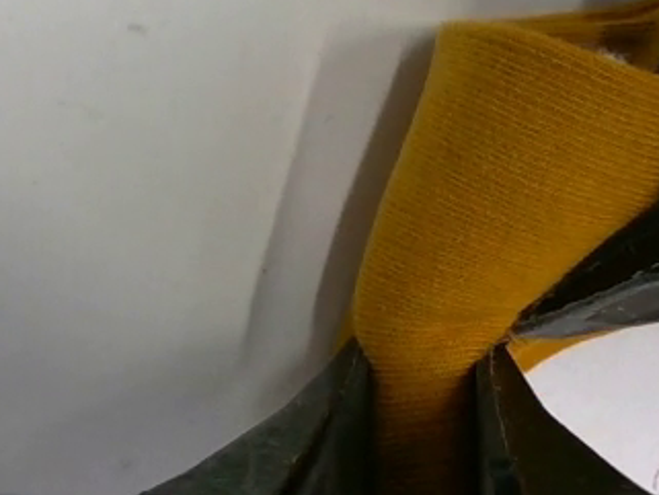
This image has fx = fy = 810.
point (259, 417) vs point (540, 411) closest ... point (540, 411)
point (481, 169) vs point (325, 440) closest ... point (325, 440)
point (60, 21) camera distance (inches) ... 5
point (522, 471) depth (from camera) (inches) ... 3
